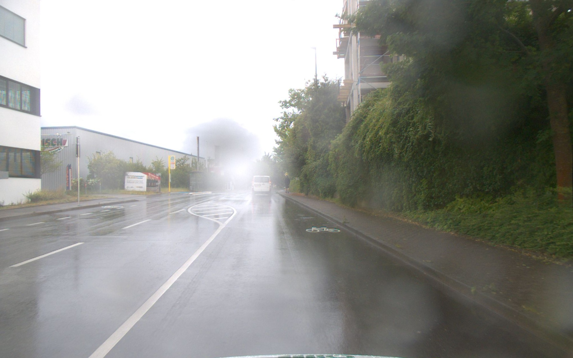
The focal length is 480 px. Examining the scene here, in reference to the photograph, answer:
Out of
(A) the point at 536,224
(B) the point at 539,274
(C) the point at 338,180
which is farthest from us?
(C) the point at 338,180

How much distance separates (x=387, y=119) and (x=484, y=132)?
3.85 metres

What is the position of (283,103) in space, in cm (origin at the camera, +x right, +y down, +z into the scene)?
(-85, -823, 5741)

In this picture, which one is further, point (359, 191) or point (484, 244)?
point (359, 191)

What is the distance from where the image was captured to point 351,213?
18.0 m

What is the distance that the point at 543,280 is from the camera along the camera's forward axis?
20.9ft

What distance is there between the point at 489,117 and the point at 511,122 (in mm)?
645

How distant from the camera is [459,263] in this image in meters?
7.74

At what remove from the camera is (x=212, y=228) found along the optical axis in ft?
45.4

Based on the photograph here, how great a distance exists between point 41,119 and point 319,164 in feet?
58.4

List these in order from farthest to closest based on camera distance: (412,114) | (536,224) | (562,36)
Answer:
(412,114)
(536,224)
(562,36)

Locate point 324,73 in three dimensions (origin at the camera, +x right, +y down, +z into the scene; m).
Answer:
(2.35, -6.89, 33.91)

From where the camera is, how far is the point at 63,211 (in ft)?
66.7

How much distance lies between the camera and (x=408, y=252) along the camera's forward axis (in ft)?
29.6

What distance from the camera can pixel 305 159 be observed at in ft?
125

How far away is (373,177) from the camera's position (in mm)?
19134

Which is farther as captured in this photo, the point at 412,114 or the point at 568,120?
the point at 412,114

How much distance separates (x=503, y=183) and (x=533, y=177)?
739 millimetres

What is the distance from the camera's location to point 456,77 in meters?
9.30

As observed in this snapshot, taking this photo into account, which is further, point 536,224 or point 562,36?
point 536,224

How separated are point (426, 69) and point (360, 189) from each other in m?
11.7

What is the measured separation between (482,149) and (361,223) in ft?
13.1

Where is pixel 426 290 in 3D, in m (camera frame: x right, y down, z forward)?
(3.91, 3.16, 13.96)
